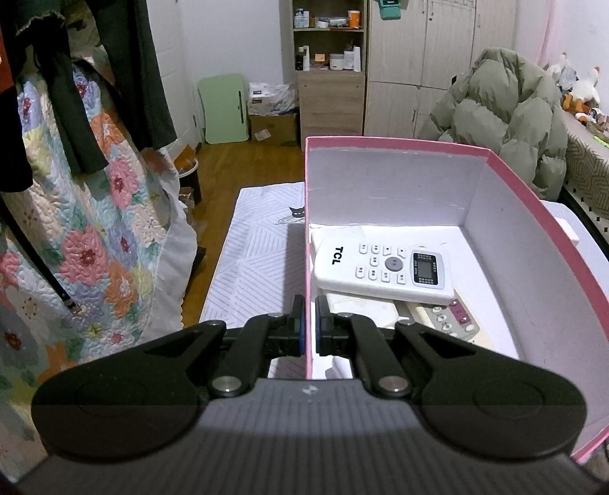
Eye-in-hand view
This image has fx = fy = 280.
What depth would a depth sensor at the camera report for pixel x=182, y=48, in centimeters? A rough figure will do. 162 centimetres
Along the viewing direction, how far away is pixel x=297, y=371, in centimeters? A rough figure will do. 18 centimetres
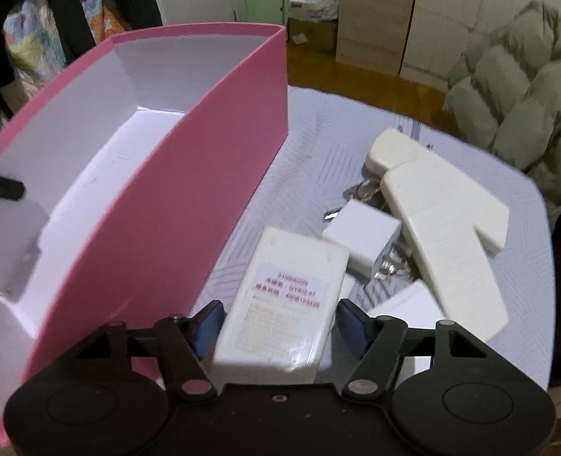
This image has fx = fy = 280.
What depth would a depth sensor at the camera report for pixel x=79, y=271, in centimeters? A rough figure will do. 8 centimetres
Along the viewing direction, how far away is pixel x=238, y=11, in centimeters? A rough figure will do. 175 centimetres
